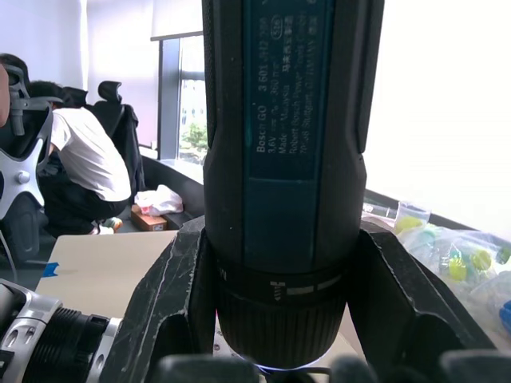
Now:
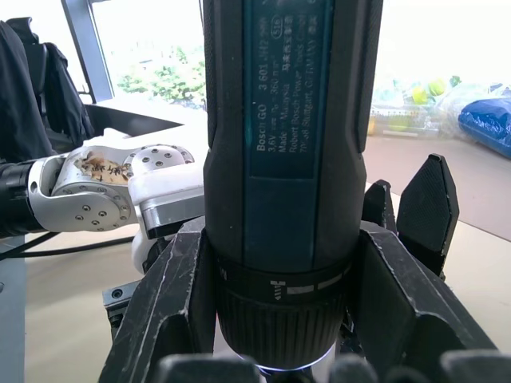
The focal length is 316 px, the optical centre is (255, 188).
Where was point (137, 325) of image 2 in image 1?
on the gripper
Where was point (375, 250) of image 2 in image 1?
on the gripper
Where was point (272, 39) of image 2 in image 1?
moved
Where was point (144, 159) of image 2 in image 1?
hidden
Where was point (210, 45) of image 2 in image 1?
on the gripper
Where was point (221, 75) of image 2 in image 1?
on the gripper
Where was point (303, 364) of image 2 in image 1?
on the gripper
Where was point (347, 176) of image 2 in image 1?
on the gripper
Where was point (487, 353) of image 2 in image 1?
on the gripper
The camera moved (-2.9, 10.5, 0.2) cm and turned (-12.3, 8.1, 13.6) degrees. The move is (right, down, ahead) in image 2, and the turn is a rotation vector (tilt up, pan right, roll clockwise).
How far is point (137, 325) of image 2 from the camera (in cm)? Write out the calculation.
In image 1: it moves with the camera, so can't triangulate
Depth by eye ≈ 5.7 cm
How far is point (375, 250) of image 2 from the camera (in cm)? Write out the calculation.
In image 1: it moves with the camera, so can't triangulate
Depth by eye ≈ 7.0 cm
